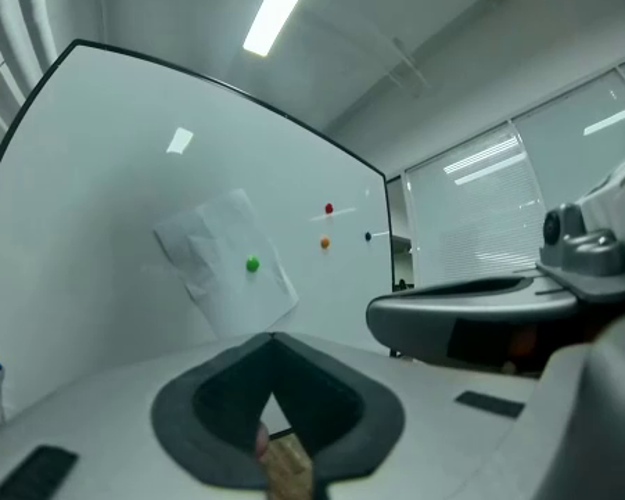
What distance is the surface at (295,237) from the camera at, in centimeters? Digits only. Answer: 53
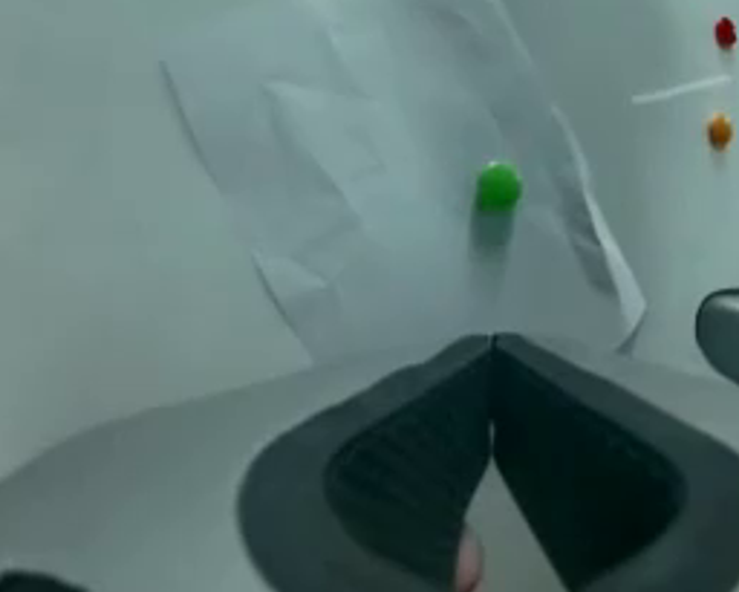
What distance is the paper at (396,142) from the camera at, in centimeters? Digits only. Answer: 24
